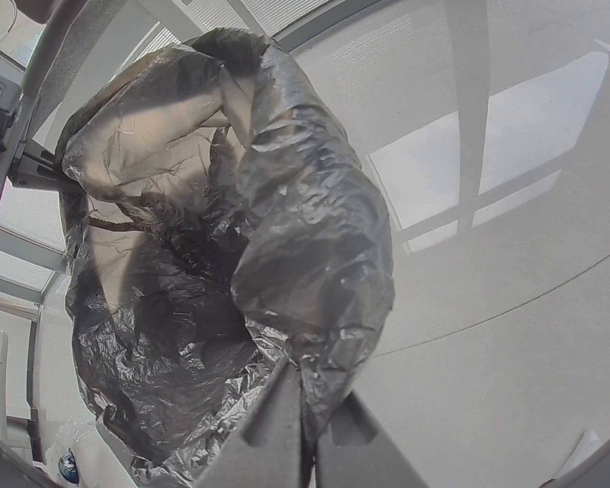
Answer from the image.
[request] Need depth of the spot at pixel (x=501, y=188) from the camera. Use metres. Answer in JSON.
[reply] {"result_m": 0.279}
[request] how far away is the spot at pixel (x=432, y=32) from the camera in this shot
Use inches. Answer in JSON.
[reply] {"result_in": 16.5}
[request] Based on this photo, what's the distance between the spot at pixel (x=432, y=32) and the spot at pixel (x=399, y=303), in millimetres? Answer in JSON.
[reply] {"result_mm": 616}
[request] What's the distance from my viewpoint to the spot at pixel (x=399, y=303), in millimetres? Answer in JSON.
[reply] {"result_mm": 314}
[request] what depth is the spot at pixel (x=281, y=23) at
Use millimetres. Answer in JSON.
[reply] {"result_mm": 654}
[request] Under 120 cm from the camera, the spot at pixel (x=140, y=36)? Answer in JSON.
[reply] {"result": true}
